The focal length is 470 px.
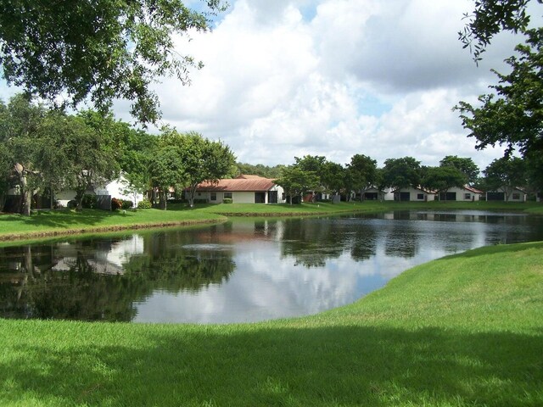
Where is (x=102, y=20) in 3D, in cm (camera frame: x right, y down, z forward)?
(-273, -295, 764)

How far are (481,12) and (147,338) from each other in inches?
274

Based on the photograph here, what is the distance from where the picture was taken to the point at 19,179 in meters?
39.5

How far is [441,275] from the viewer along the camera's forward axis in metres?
18.1

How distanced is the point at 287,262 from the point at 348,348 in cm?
1853

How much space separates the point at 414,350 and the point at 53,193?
4910 cm

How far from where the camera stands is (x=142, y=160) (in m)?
57.8

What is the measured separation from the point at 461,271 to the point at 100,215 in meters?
36.7

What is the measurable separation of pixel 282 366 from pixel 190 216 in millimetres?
49042

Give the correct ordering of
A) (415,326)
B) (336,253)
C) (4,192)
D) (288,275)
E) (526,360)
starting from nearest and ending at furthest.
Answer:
(526,360)
(415,326)
(288,275)
(336,253)
(4,192)

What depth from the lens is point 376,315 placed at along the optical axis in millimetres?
11023

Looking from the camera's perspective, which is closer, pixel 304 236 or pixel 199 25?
pixel 199 25

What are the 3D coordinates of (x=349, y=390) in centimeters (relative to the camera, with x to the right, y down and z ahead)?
(83, 198, 501)

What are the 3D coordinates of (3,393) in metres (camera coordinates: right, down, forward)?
(-2.90, 2.05, 5.13)

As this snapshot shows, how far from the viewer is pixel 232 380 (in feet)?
18.0

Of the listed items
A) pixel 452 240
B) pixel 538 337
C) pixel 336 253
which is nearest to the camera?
pixel 538 337

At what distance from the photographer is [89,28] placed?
7.74 metres

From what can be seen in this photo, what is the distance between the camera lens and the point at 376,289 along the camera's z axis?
18.4 metres

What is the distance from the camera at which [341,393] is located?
494cm

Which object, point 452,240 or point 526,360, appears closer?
point 526,360

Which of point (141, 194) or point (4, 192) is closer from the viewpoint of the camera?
point (4, 192)

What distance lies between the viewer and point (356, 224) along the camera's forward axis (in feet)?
170

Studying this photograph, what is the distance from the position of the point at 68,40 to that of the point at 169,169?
53941mm
